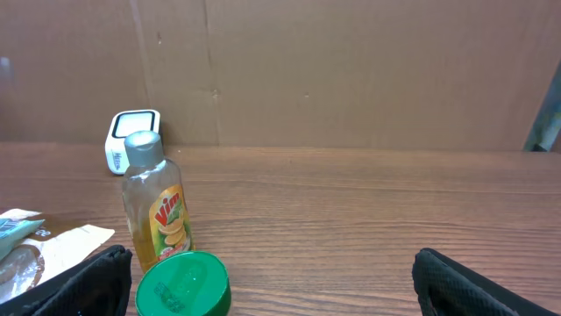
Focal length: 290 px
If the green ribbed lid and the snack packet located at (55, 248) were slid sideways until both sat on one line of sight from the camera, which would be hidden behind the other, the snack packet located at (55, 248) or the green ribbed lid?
the snack packet
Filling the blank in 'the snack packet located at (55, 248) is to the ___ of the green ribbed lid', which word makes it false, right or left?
right
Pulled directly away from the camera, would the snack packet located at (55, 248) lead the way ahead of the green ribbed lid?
yes
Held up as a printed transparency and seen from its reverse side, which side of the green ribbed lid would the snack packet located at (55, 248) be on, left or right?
right
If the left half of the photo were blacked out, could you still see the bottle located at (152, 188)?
no
